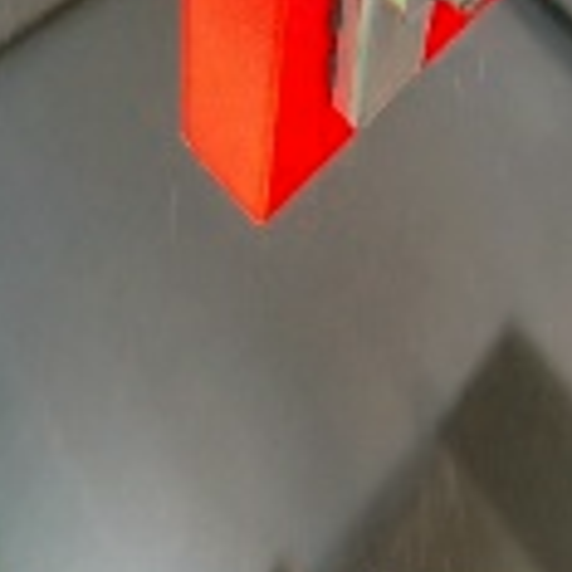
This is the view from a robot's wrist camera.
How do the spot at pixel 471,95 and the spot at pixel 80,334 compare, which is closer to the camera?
the spot at pixel 80,334
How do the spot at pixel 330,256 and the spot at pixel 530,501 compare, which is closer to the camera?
the spot at pixel 530,501
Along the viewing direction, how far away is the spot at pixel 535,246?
30.2 centimetres
